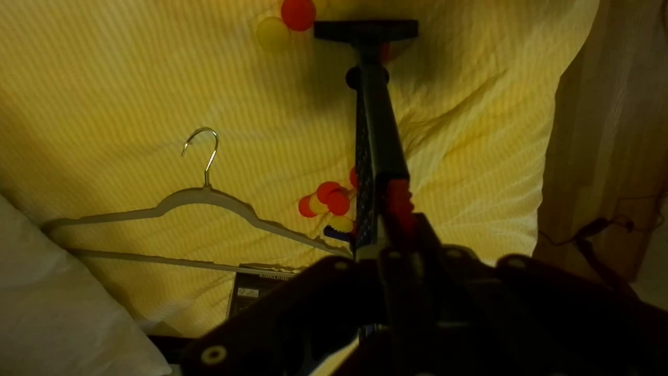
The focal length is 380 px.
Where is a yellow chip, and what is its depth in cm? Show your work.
Location: (272, 32)
Opposite edges: (256, 34), (290, 34)
Size in the image = 290 - 256 = 34 px
True size ~ 3.2 cm
Distance = focal length * true size / size in the image = 380 * 3.2 / 34 = 35.8 cm
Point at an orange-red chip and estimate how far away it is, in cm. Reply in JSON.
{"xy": [305, 210], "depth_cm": 49.5}
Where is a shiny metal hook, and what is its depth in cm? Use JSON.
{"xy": [202, 129], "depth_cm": 41.2}
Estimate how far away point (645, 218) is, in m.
1.749
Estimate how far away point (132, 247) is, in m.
0.518
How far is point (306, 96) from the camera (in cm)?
40.4
